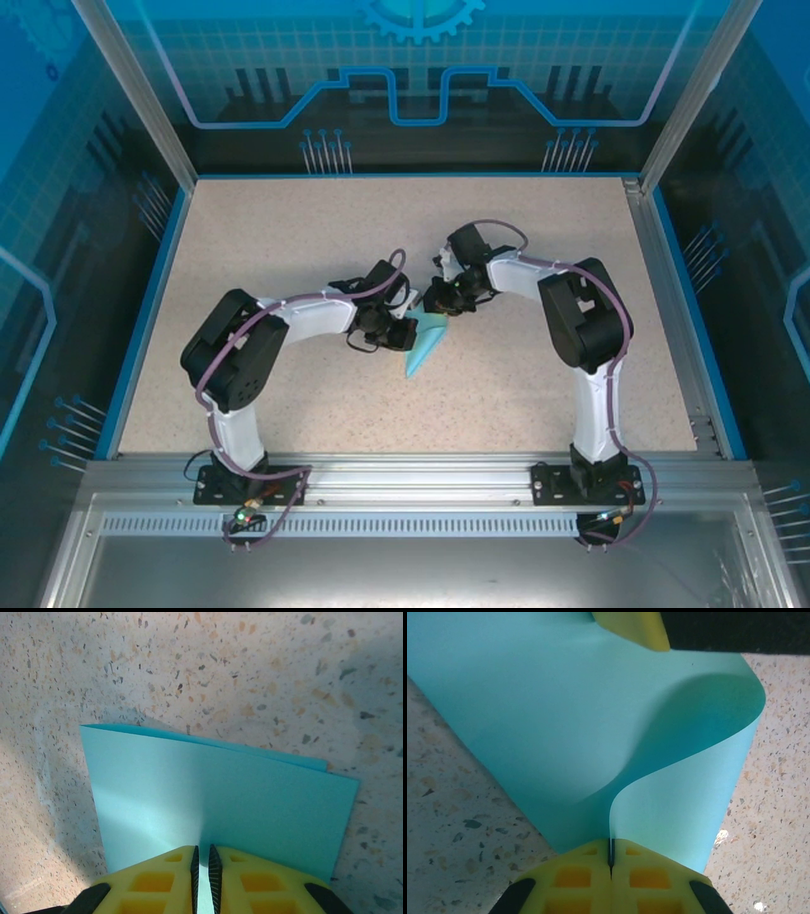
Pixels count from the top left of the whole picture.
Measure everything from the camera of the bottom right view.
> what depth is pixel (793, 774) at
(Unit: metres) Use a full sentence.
The distance from the camera to pixel (793, 774) comes out to 0.140 meters.
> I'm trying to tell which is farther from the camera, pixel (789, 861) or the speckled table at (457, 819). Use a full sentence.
Measured from the camera, the farther of pixel (789, 861) and the speckled table at (457, 819) is pixel (789, 861).
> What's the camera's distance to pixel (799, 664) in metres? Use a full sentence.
The estimated depth of pixel (799, 664) from the camera is 0.126 meters.
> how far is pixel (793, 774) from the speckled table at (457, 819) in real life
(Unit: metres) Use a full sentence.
Measured point to point, the speckled table at (457, 819) and pixel (793, 774) are 0.167 meters apart.
